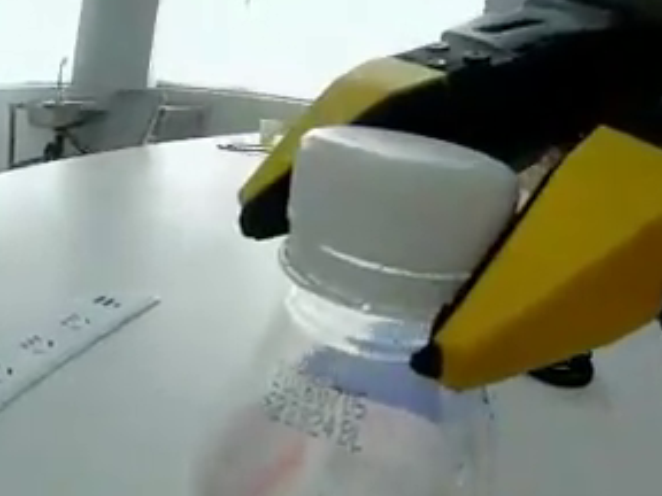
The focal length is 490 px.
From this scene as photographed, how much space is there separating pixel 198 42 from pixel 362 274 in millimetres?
2875

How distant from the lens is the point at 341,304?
0.07 meters

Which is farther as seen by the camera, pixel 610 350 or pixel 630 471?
pixel 610 350

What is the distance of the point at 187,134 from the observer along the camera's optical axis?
2479 millimetres

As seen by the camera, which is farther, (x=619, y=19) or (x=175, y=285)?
(x=175, y=285)

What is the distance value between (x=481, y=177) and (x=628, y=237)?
0.069ft

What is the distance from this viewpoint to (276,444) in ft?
0.23

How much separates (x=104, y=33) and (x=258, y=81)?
3.650ft

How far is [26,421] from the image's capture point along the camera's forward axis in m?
0.22

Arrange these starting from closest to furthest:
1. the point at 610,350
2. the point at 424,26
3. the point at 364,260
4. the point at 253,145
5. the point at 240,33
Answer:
the point at 364,260, the point at 610,350, the point at 253,145, the point at 424,26, the point at 240,33

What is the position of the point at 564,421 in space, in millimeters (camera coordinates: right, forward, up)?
(176, 315, -124)

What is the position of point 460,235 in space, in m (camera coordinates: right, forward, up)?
(0.017, 0.064, 0.002)

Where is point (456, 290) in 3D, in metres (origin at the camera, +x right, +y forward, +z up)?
(0.018, 0.066, -0.006)

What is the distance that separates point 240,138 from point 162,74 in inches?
55.69

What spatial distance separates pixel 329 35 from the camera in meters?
2.37

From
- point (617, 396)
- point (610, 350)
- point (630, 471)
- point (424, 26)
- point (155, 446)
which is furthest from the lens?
point (424, 26)

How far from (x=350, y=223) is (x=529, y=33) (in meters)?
0.08

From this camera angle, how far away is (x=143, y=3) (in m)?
2.50

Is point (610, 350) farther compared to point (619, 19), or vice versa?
point (610, 350)

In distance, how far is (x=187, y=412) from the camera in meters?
0.26

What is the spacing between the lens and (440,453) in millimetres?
70

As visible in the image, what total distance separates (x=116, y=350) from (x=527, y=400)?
307 mm

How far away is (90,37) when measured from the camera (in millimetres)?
2636
